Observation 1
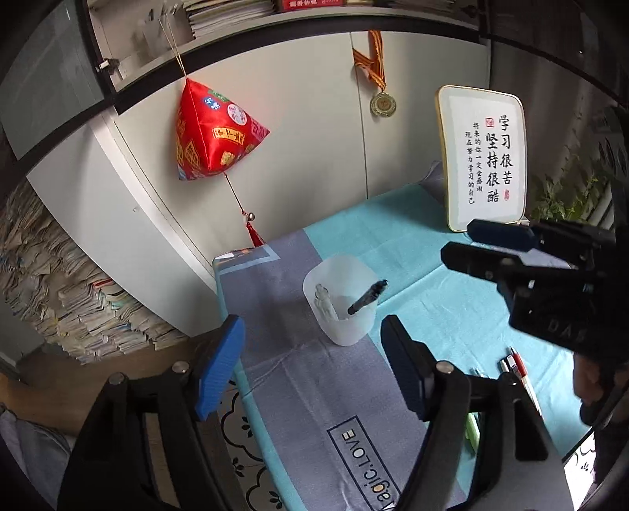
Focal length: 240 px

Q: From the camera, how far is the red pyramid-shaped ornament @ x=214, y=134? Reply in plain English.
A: It's 0.309 m away.
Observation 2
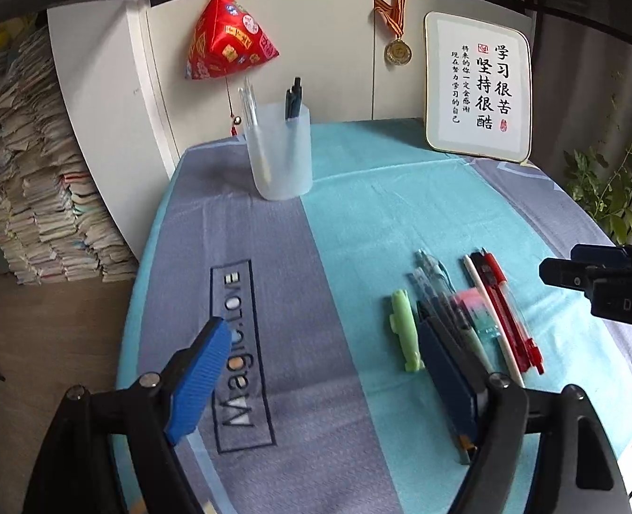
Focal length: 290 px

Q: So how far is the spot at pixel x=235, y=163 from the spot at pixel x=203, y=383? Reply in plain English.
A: approx 0.358 m
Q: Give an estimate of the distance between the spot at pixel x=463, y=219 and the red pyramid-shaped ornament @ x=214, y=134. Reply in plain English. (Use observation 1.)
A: Close to 0.418 m.
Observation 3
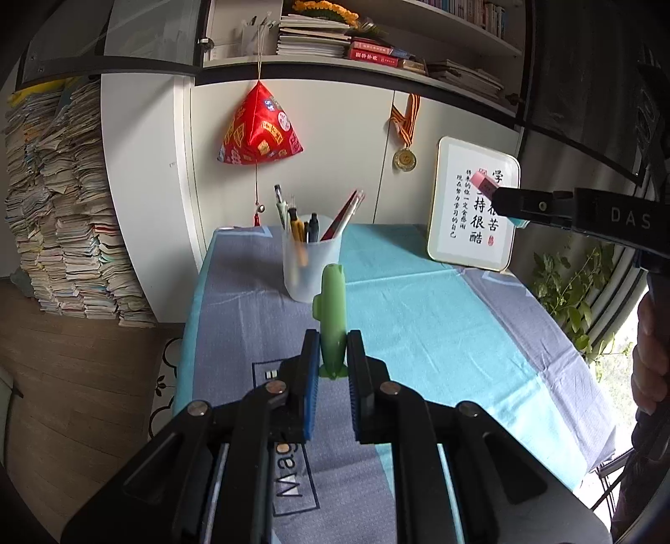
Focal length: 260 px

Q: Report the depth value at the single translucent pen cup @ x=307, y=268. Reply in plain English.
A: Roughly 0.306 m.
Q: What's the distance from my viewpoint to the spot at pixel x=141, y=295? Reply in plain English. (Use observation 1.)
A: It's roughly 0.567 m from the lens.
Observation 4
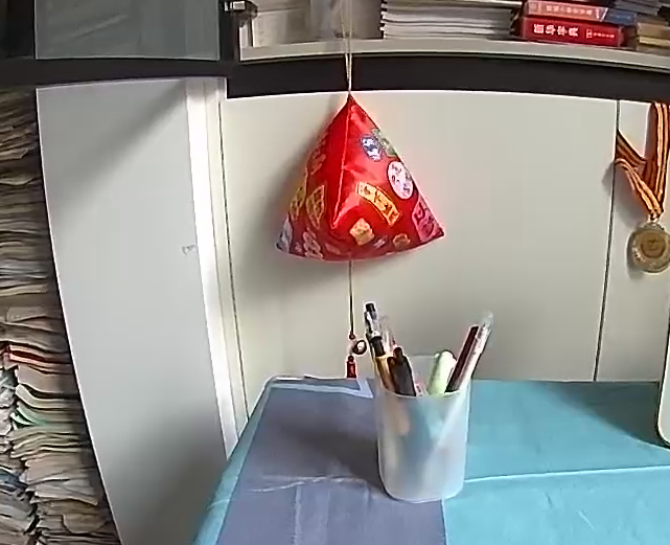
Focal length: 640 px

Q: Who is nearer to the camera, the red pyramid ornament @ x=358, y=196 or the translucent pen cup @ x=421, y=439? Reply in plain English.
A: Looks like the translucent pen cup.
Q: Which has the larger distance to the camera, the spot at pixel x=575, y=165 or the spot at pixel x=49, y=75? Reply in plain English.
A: Probably the spot at pixel x=575, y=165.
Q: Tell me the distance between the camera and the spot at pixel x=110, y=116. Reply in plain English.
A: The depth is 0.792 m.
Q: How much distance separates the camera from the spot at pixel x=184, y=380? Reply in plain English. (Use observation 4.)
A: 0.885 m, roughly.
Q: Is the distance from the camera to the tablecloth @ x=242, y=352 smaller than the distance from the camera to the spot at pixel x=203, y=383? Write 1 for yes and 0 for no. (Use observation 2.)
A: 0
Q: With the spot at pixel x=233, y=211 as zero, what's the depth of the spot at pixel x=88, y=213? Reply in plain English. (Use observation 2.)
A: Roughly 0.433 m.
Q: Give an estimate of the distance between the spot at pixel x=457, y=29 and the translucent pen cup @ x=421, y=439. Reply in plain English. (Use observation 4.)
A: 0.595 m or so.
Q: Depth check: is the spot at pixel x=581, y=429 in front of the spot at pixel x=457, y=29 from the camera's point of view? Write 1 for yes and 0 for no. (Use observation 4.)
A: 1
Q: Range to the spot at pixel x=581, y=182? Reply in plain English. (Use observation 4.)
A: It's roughly 0.792 m from the lens.
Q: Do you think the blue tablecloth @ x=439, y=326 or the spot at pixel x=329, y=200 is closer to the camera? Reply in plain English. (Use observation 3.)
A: The blue tablecloth @ x=439, y=326 sits closer.
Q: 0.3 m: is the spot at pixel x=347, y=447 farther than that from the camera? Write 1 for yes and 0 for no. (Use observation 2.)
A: 0
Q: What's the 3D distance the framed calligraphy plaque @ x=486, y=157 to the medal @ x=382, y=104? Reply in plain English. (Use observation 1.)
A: Estimated: 0.302 m.
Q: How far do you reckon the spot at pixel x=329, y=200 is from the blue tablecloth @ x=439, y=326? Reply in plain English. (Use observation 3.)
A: Roughly 0.497 m.
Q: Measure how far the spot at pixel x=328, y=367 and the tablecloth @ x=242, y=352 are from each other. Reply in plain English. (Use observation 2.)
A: 0.062 m
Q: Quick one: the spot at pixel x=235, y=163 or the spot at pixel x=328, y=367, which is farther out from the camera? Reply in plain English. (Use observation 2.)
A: The spot at pixel x=235, y=163 is deeper.
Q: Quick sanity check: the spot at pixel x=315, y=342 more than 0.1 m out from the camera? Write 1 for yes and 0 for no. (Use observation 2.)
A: 1
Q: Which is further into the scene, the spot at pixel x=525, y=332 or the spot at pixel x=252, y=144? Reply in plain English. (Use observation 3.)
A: The spot at pixel x=252, y=144.
